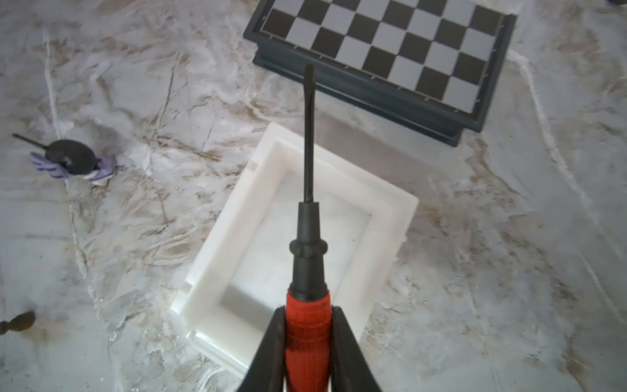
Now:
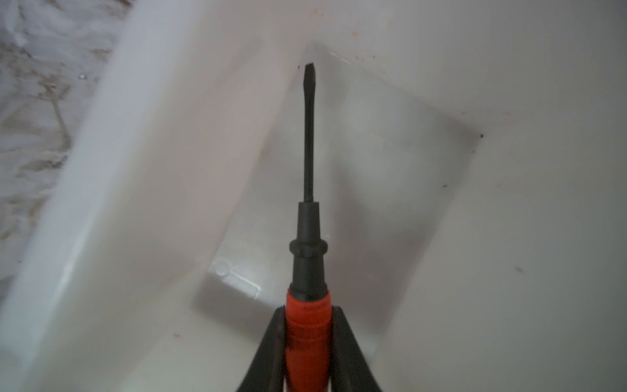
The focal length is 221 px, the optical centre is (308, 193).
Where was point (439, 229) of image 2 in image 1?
[352, 257]
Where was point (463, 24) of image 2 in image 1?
[354, 158]
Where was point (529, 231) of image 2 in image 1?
[399, 256]
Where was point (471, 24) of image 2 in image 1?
[358, 158]
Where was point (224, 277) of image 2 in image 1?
[239, 287]
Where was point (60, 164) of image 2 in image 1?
[161, 231]
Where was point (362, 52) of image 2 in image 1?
hidden
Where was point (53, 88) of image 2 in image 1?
[161, 194]
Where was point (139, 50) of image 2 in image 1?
[204, 175]
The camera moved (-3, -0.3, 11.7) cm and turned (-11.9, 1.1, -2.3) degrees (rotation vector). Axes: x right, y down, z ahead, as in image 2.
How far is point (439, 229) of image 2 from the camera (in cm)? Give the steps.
Match in image 1: (352, 257)
Lens distortion: small
Without the rotation = (352, 257) rotated by (11.9, -1.1, 2.3) degrees = (344, 211)
Disparity in x = 344 - 439 = -95 px
Pixels from centre = 344 - 308 = 36 px
Depth = (focal length * move right - pixels from centre * move ahead) / disparity = (221 * (-3) - 36 * 11.7) / (-95) = (-663 - 421.2) / (-95) = -1084.2 / (-95) = 11.4 cm
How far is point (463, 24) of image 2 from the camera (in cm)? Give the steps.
Match in image 1: (354, 158)
Lens distortion: small, but non-square pixels can throw off triangulation
Depth by eye ≈ 11.1 cm
